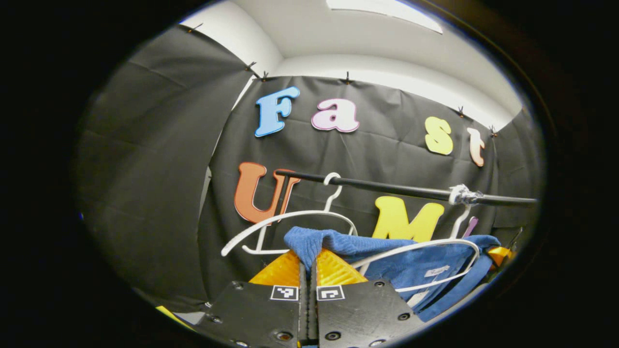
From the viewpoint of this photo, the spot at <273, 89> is 74cm away.
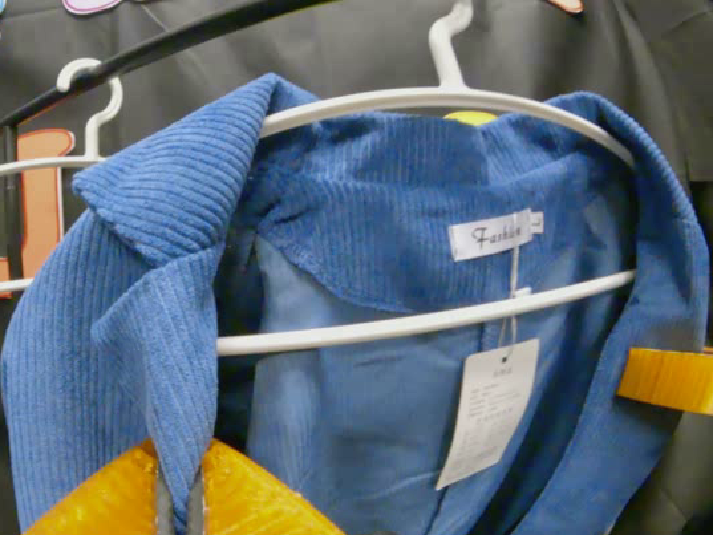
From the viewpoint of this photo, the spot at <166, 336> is 10cm away.
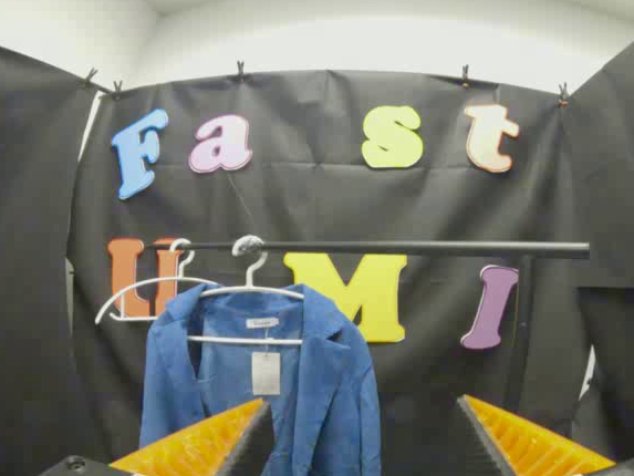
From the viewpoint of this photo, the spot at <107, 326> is 106cm away.
